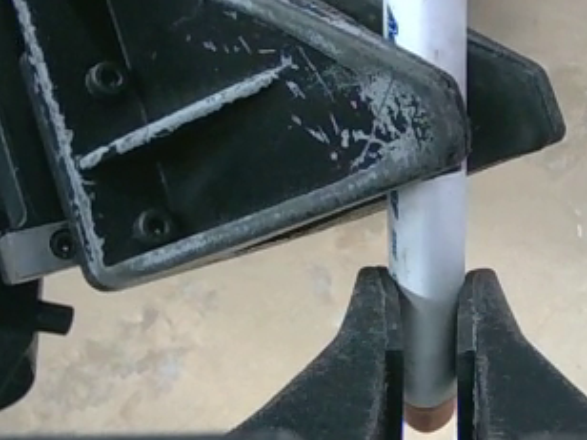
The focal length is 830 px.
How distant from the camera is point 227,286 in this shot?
0.610 m

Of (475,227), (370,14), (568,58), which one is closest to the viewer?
(370,14)

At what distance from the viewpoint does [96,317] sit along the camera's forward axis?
0.659 meters

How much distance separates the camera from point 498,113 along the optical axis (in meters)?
0.124

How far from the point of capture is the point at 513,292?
0.490m

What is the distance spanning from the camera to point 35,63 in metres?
0.160

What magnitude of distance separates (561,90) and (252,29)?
466mm

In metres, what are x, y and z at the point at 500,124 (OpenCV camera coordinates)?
(0.032, -0.015, 0.124)

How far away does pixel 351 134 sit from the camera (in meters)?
0.123

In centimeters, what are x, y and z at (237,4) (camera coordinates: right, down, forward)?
(-0.8, -3.4, 13.2)

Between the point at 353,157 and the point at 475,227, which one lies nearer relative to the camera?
the point at 353,157

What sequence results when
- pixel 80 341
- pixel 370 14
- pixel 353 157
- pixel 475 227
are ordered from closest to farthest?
pixel 353 157 → pixel 370 14 → pixel 475 227 → pixel 80 341

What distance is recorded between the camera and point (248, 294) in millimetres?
595

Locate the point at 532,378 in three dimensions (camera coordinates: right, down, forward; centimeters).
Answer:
(2.7, 1.8, 9.0)

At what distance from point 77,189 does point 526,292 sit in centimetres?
37.5

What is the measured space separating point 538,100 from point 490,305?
32 mm

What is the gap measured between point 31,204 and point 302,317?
1.316ft

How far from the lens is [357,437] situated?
0.076m

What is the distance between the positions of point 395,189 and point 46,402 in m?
0.563

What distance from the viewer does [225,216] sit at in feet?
0.491

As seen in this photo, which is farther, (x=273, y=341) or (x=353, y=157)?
(x=273, y=341)

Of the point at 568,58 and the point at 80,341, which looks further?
the point at 80,341

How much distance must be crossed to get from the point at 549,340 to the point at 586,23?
0.254 metres
